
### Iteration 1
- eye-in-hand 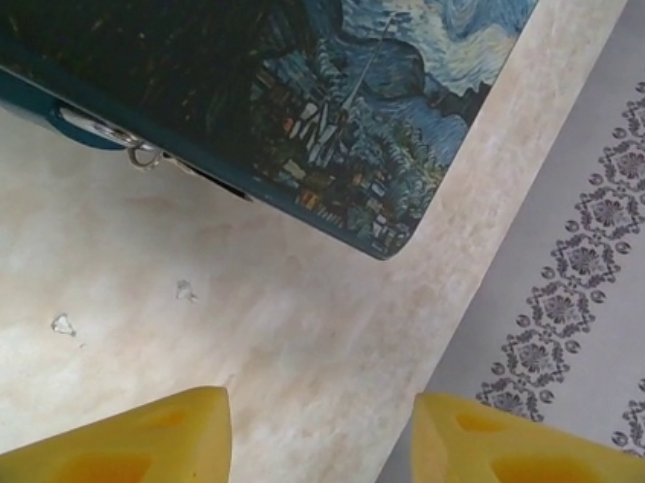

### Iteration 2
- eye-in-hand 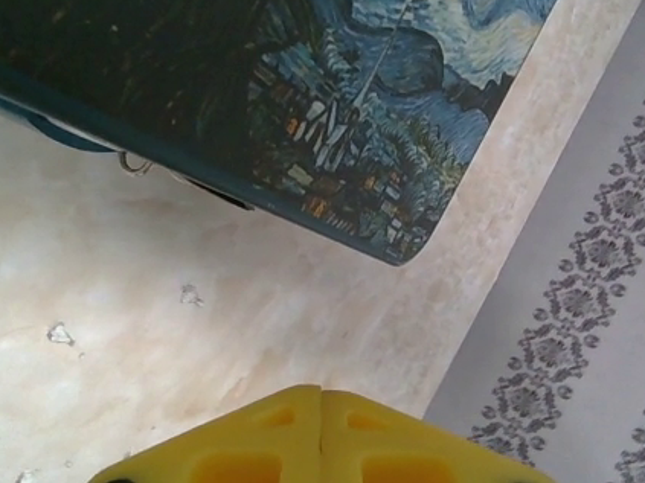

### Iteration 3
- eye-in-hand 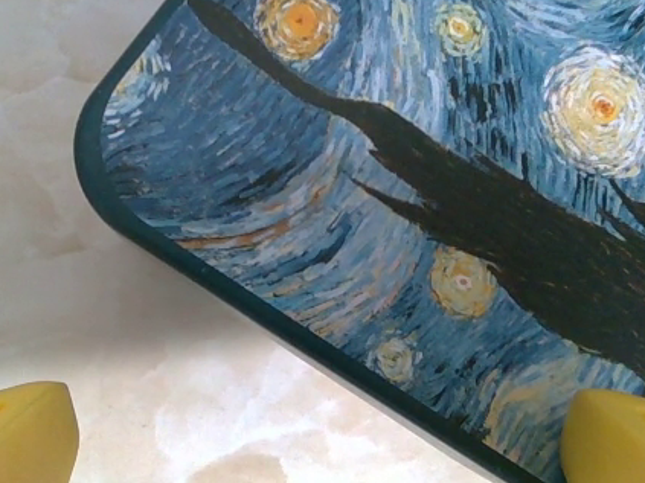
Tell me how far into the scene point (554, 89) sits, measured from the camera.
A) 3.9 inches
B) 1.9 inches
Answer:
A
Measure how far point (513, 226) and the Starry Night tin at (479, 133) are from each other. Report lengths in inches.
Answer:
0.6 inches
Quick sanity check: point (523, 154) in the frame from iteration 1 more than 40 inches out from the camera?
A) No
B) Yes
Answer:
A
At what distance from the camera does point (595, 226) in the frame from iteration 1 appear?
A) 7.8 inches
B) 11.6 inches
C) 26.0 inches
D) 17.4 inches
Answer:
C
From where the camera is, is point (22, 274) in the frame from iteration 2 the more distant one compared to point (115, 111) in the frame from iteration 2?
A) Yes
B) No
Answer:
A
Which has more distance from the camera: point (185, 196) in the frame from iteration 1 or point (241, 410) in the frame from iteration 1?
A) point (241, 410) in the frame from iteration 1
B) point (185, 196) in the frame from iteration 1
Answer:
A
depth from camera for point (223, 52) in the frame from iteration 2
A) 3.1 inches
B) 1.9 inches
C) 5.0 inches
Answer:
A
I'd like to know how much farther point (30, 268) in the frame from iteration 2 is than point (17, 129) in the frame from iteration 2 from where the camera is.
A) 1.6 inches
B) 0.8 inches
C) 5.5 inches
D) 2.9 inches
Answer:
B
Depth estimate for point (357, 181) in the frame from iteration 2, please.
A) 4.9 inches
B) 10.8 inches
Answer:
A
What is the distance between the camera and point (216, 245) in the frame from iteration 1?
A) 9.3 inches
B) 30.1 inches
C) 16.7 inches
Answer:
A
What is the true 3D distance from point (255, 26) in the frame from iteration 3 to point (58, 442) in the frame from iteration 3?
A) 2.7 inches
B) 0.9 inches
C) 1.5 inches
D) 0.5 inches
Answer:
A
